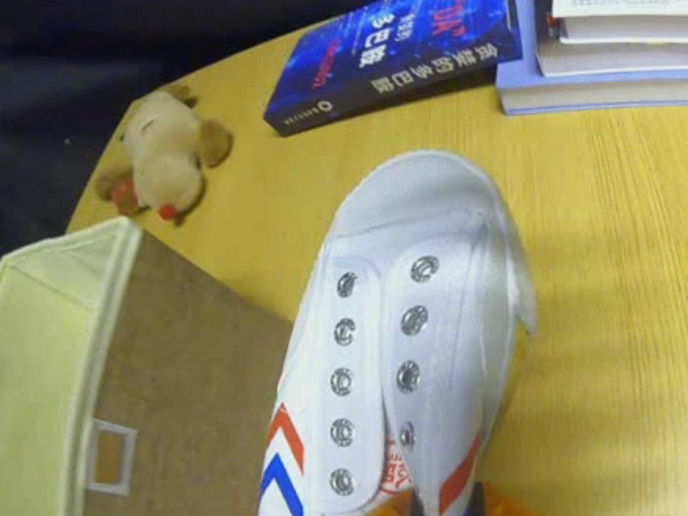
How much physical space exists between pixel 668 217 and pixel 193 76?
2.511 ft

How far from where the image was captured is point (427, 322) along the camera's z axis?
14.0 cm

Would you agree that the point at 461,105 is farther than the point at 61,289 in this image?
Yes

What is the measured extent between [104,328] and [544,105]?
37.2cm

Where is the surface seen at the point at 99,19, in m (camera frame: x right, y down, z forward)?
(-0.449, -0.469, 0.730)

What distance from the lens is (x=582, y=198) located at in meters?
0.337

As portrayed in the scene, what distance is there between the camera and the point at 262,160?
54.1cm

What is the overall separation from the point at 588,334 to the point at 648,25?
261 mm

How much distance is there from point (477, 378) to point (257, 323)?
23.6 centimetres

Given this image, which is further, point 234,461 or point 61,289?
point 61,289

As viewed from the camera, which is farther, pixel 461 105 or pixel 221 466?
pixel 461 105

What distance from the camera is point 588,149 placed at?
1.171ft

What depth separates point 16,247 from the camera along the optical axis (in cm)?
98.1

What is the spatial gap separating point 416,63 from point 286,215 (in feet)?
0.640

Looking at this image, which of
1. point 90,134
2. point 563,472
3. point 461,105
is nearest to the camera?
point 563,472

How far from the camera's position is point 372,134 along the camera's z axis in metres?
0.479

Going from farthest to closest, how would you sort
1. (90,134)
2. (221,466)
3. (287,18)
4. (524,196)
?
(90,134), (287,18), (524,196), (221,466)

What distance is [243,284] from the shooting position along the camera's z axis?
452mm

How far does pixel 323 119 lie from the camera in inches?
19.99

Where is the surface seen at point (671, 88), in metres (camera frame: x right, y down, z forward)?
(0.247, -0.161, 0.325)

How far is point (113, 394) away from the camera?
232 millimetres

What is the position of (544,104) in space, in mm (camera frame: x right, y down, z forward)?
(160, -150, 387)

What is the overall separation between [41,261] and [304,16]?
1.935 feet
